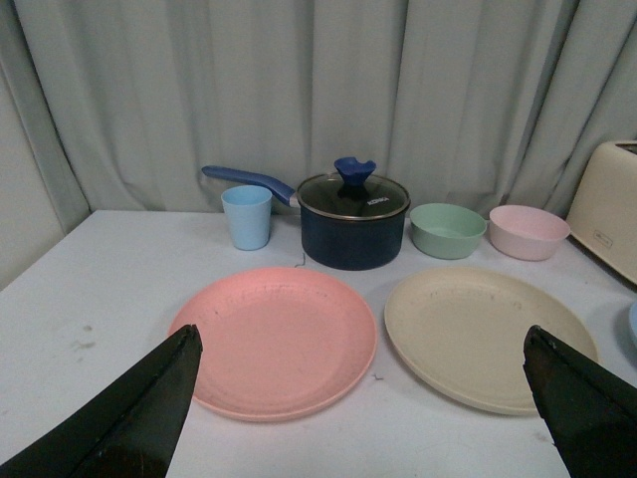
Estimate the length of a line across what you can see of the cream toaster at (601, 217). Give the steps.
Real size ≈ 18.1 cm
Edge pixels: (601, 143), (601, 259)
Size in the image = 259 - 143 = 116 px
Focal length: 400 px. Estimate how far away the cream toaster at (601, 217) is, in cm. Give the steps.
Depth = focal length · real size / size in the image = 400 · 18.1 / 116 = 62.4 cm
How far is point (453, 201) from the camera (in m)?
0.707
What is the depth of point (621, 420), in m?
0.071
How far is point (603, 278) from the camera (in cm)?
58.0
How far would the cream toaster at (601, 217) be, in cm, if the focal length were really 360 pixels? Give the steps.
Depth = focal length · real size / size in the image = 360 · 18.1 / 116 = 56.2 cm
